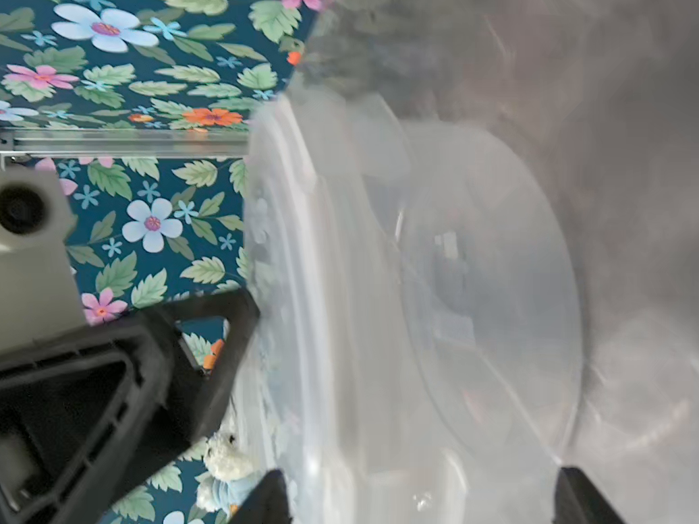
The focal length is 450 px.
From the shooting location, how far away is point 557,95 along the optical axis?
13.7cm

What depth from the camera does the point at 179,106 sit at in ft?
2.228

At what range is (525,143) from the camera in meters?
0.154

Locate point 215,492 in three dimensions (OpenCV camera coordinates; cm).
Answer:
(-19.1, 31.4, 71.0)

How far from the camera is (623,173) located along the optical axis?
0.386 feet

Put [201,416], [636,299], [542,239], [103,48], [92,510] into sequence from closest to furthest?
[636,299] → [542,239] → [92,510] → [201,416] → [103,48]

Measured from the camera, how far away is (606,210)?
12.4cm

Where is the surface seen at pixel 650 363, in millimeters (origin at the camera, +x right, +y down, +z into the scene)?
(82, 26, 116)

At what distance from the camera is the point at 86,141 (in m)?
0.765

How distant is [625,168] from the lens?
0.383 feet

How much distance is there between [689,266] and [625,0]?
68 mm

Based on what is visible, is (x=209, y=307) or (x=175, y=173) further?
(x=175, y=173)

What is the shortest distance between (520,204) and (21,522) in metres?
0.189

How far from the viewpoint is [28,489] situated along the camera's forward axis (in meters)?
0.164

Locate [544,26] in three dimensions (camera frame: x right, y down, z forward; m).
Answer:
(0.065, -0.073, 0.140)

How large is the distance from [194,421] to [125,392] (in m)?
0.056

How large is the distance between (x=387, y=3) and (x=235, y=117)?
53.0 centimetres

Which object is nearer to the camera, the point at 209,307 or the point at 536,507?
the point at 536,507

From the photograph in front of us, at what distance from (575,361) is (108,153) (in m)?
0.817

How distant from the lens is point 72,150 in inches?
30.08

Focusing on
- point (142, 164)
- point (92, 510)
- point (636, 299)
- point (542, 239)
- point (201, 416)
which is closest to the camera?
point (636, 299)

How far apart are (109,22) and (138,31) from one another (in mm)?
25

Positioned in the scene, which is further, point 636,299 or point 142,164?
point 142,164
